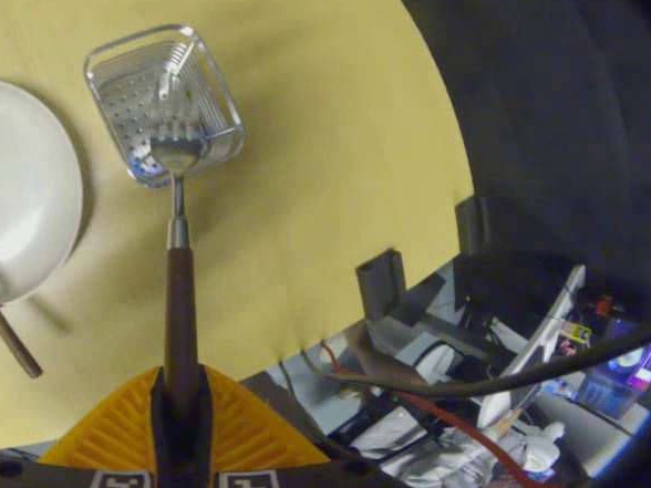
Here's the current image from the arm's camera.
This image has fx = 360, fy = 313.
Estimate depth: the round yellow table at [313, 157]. ~353 millimeters
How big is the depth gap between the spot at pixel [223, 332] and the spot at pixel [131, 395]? ~238 millimeters
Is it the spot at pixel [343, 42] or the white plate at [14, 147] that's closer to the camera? the white plate at [14, 147]
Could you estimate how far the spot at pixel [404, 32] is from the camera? ~399 millimeters
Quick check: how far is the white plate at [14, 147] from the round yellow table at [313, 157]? ~276 millimeters
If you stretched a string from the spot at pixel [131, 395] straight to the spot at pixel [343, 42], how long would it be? ~416 millimeters
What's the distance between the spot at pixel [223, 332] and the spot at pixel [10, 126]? ~296 millimeters
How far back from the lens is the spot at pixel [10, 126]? ~192 millimeters
